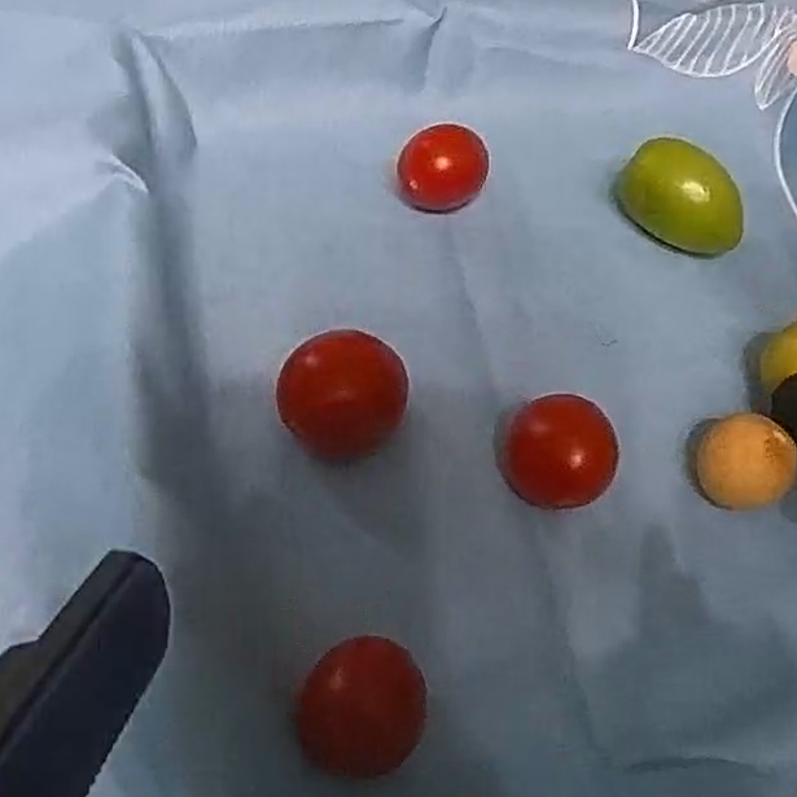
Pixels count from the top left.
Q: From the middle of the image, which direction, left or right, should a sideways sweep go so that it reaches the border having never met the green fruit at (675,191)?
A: left
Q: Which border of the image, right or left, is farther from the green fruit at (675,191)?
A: left
